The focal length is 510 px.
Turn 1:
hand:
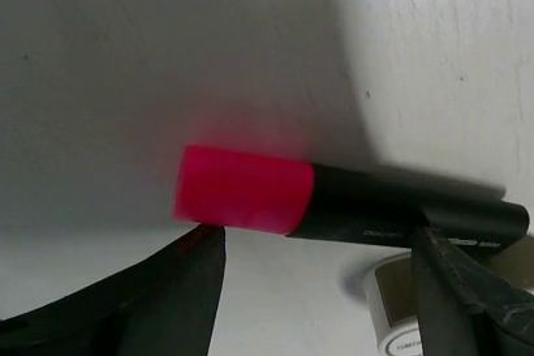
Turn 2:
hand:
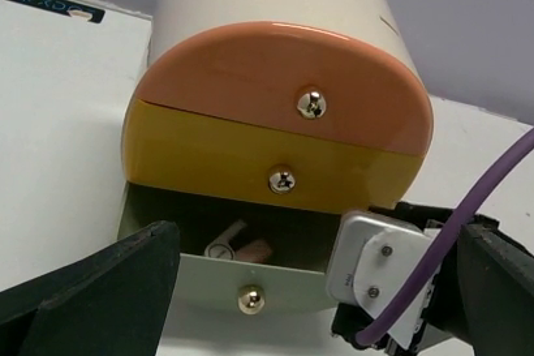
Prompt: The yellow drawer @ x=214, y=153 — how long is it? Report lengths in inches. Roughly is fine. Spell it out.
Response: nine inches

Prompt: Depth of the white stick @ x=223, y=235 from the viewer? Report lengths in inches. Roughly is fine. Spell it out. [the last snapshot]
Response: seventeen inches

